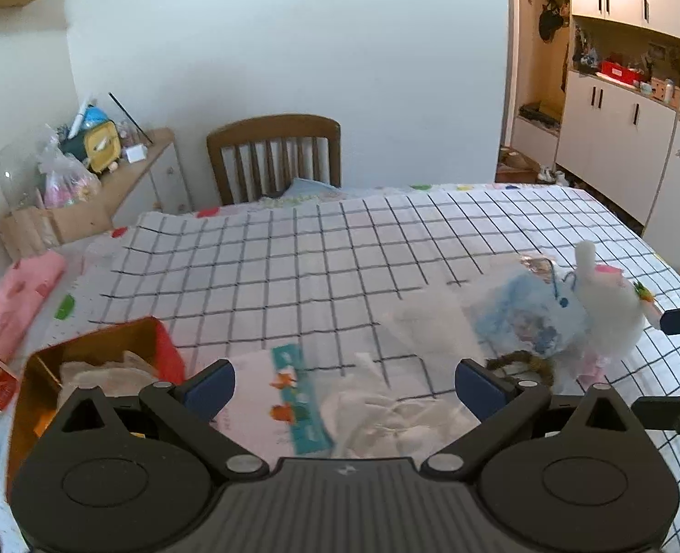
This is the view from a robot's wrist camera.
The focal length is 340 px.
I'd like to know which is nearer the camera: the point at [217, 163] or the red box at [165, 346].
the red box at [165, 346]
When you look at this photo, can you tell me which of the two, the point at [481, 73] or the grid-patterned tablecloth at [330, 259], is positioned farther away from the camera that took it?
the point at [481, 73]
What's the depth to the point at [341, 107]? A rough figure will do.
1112 millimetres
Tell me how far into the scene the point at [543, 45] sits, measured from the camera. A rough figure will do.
2143 millimetres
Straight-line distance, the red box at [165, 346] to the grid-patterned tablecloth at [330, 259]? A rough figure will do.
241 millimetres
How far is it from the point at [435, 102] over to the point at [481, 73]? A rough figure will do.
244 millimetres
